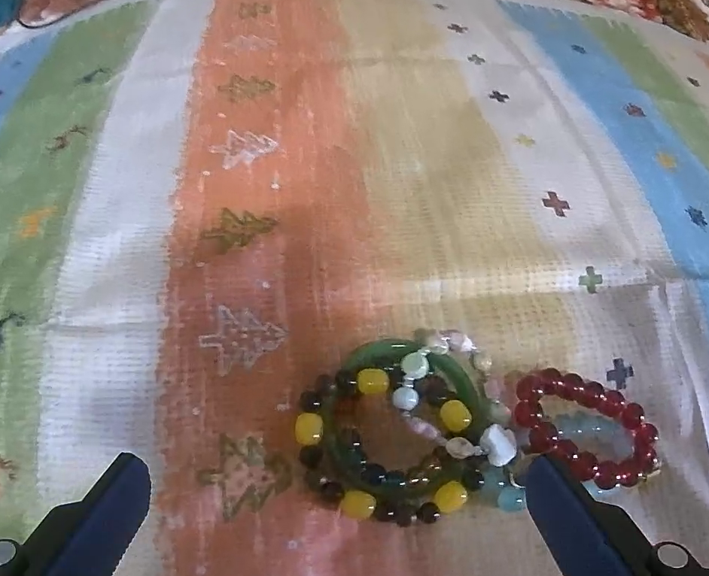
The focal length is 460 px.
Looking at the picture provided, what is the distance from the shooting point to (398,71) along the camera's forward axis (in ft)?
1.10

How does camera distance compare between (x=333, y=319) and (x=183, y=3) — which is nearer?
(x=333, y=319)

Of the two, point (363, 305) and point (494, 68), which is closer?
point (363, 305)

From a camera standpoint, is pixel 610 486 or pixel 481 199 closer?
pixel 610 486

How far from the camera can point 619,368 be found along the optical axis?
213 mm

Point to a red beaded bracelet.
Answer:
(586, 392)

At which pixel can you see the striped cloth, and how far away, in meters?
(256, 195), 0.262 meters

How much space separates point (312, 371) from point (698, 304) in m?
0.24

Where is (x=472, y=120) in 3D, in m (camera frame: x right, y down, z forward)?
(0.084, -0.120, 0.308)

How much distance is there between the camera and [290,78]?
324mm

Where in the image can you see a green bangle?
(463, 381)

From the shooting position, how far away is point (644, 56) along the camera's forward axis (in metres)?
0.43

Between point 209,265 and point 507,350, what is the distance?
15.8 cm

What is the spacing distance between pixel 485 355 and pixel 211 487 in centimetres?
14.0

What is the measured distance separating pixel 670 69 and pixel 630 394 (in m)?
0.47

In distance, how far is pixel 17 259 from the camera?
0.751 ft

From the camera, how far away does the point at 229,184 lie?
265mm

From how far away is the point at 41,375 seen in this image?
0.632ft

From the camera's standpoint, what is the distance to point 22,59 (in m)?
0.37

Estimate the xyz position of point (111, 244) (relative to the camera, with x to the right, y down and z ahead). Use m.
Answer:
(-0.137, -0.027, 0.237)
